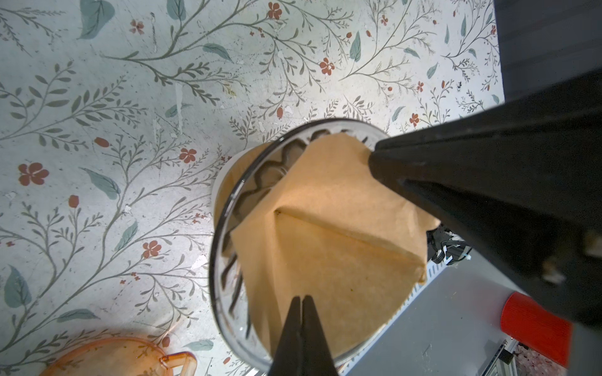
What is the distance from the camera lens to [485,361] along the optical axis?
52.6 cm

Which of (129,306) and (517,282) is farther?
(129,306)

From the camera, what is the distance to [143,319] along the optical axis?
0.658ft

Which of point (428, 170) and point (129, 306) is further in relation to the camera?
point (129, 306)

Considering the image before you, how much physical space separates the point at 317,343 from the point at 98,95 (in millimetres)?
227

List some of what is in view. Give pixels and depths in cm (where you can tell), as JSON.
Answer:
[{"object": "coffee filter", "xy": [325, 228]}, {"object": "dripper", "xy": [219, 260], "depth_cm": 7.1}]

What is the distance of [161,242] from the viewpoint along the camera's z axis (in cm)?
20.0

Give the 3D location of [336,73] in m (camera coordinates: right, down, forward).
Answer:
(0.044, -0.130, 0.257)

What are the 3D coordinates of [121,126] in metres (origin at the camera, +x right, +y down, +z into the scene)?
(-0.150, -0.048, 0.177)

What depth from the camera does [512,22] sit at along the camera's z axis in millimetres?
418

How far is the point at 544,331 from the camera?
0.47 m

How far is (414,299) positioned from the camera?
0.38 meters

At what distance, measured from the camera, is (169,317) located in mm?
210

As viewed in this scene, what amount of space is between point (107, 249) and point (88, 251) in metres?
0.01

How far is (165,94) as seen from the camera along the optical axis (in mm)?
187

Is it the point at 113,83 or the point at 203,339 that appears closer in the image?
the point at 113,83

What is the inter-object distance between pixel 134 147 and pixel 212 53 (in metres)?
0.11

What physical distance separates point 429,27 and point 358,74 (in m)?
0.15
